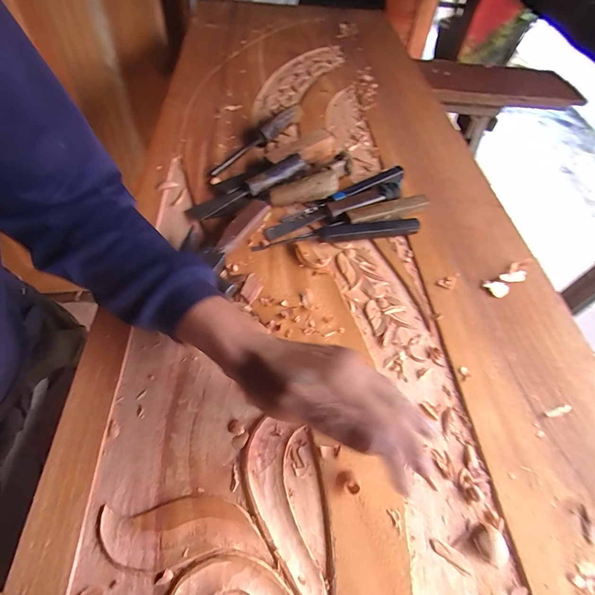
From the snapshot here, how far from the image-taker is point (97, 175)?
1.005 ft

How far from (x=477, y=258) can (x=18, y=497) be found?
0.591m

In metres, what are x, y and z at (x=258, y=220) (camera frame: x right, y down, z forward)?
(-0.054, -0.106, 0.458)

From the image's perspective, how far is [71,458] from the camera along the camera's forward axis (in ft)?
0.986

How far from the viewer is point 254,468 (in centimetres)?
31.0

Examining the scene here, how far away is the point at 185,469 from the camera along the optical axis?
1.001 feet

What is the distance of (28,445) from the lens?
12.98 inches

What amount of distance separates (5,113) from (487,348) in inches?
19.47

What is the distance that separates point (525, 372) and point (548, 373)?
0.094 feet

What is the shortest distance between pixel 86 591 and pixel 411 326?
38.5cm

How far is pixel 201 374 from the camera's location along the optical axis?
1.162 feet

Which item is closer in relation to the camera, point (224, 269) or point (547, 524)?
point (547, 524)

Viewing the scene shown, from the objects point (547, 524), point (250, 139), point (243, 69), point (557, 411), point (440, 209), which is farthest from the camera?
point (243, 69)

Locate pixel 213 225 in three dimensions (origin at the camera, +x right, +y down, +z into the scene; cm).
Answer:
(-12.2, -10.4, 48.3)

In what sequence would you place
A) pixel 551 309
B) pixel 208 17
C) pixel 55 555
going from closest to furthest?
pixel 55 555
pixel 551 309
pixel 208 17

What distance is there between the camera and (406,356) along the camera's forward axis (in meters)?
0.386

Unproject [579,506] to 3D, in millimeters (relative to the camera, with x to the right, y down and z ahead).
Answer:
(259, 192, 306)

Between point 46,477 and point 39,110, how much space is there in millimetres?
300

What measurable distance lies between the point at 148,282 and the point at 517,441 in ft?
1.288

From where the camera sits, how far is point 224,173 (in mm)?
539

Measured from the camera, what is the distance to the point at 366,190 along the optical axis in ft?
1.695

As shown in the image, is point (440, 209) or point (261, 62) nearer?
point (440, 209)

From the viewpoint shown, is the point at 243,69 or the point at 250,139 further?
the point at 243,69
